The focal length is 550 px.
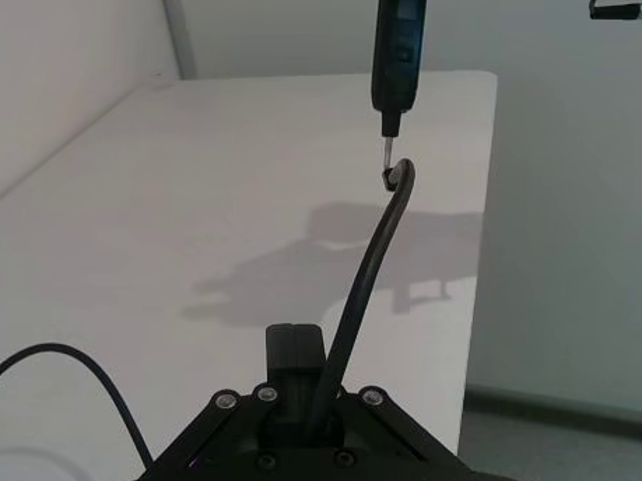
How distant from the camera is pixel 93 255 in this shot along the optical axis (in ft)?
1.53

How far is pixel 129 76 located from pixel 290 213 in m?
0.45

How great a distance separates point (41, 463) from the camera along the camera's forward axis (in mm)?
285

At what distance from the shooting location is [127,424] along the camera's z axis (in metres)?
0.30

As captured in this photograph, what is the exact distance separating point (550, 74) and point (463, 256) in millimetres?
475

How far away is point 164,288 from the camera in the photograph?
427 millimetres

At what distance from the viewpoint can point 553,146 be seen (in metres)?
0.86

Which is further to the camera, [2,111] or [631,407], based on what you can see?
[631,407]

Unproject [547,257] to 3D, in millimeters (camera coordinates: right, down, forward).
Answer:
(378, 31, 954)

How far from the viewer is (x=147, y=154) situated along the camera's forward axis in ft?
2.17

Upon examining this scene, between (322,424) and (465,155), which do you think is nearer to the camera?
(322,424)

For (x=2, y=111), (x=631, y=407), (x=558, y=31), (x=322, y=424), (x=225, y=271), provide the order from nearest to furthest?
(x=322, y=424)
(x=225, y=271)
(x=2, y=111)
(x=558, y=31)
(x=631, y=407)

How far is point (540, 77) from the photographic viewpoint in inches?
32.19

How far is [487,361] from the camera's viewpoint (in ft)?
3.59

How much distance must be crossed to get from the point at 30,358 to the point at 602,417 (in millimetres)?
1144

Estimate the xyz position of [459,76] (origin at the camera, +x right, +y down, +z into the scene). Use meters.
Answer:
(0.193, -0.230, 0.810)

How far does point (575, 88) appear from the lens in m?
0.81

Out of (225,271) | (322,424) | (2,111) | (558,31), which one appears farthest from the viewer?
(558,31)

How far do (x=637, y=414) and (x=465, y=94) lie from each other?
2.405 ft

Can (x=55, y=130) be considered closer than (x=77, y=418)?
No

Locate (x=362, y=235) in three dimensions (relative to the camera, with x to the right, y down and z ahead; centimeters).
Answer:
(3.6, -0.4, 49.0)

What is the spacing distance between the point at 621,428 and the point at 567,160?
1.996ft

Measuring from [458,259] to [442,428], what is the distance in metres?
0.17
